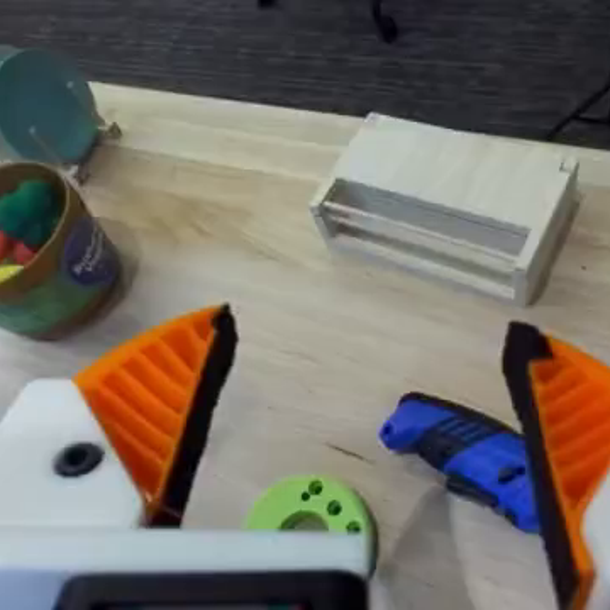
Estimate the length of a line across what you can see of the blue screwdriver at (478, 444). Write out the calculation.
Actual size ≈ 5.3 cm
Edges: (453, 490), (493, 419)
Size in the image = sqrt((493 - 453)^2 + (490 - 419)^2) = 81 px
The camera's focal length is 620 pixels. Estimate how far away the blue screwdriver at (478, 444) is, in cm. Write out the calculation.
Depth = focal length * actual size / size in the image = 620 * 5.3 / 81 = 40.6 cm
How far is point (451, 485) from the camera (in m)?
0.405
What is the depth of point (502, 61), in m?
1.903
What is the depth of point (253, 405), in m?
0.480
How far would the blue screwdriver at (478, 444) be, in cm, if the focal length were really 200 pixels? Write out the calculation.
Depth = focal length * actual size / size in the image = 200 * 5.3 / 81 = 13.1 cm
